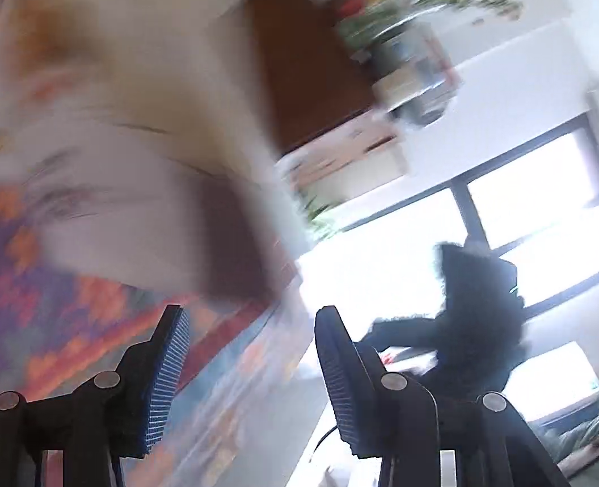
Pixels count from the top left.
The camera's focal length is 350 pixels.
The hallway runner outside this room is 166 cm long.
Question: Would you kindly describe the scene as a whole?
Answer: This is a tilted, motion-blurred view of a bright indoor room, with dark gripper fingers along the bottom edge. A colourful patterned textile is on the left, and dark-framed windows let in strong light on the right. Some greenery and a brown, box-like shape can be seen near the top.

Question: Is the point @ (118, 101) less than 70 centimetres from the camera?
Answer: Yes

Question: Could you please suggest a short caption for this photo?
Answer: Blurry, tilted room view past gripper fingers

Question: How far apart are the spot at (468, 23) and the spot at (8, 219) in real space, point to point? Tell me briefly.
Answer: They're about 188.9 centimetres apart.

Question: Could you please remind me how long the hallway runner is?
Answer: 166 cm

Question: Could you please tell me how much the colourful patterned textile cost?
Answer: I'm sorry, but the photo can't show what the textile cost.

Question: Taking depth into account, what's the distance between the spot at (199, 467) and the point @ (118, 101)? Tell me briefly.
Answer: Close to 38.3 centimetres.

Question: closer to camera: the spot at (199, 467) or the spot at (371, 451)? Tell me briefly.
Answer: The spot at (371, 451), I think.

